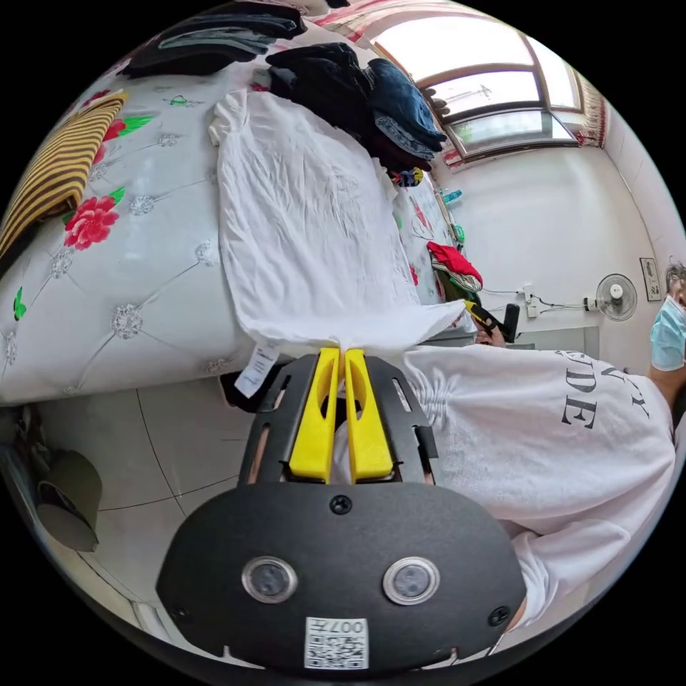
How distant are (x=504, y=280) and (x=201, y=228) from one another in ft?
8.509

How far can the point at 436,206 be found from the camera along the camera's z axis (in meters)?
1.473

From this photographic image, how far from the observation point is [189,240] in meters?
0.192

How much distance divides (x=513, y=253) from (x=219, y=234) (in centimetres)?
263.7

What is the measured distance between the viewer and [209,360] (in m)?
0.221

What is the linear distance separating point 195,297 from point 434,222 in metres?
1.609

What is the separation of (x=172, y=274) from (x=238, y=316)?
10.2 centimetres

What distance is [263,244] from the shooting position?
0.270 meters

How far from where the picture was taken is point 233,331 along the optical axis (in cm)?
23.8

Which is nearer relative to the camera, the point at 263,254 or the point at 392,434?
the point at 392,434

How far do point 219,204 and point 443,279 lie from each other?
1.022m

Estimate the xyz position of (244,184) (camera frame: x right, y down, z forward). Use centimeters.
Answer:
(-16.7, -27.3, 24.2)

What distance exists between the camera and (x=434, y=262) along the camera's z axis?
0.923 metres

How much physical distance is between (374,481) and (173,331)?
0.809ft

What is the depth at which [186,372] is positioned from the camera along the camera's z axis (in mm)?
203

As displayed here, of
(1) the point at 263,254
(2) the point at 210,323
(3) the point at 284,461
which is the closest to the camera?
(3) the point at 284,461

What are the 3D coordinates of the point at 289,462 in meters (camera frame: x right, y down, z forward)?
(-0.019, 0.040, 0.062)

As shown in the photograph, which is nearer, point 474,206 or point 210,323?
point 210,323

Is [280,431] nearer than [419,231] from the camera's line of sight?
Yes

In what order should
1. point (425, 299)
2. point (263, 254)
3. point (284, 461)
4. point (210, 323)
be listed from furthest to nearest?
point (425, 299)
point (263, 254)
point (210, 323)
point (284, 461)

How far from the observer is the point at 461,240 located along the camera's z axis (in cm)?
188.0

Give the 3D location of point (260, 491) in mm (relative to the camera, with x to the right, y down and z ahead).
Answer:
(-25, 42, 47)

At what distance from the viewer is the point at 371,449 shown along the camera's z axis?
0.220 ft
